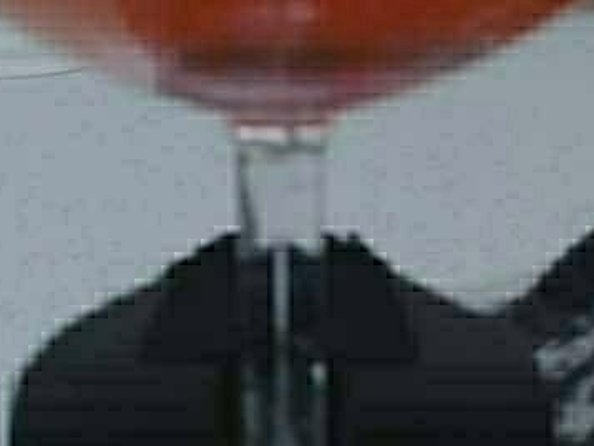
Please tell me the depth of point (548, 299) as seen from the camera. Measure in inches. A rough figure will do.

Around 14 inches.

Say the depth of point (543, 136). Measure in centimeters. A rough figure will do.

That's 53 centimeters.

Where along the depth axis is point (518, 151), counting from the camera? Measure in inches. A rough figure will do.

Approximately 20 inches.

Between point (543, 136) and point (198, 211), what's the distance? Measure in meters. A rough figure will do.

My estimate is 0.18 meters.

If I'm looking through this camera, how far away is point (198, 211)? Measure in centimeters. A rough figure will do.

Around 45 centimeters.

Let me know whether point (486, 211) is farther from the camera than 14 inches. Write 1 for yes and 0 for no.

1

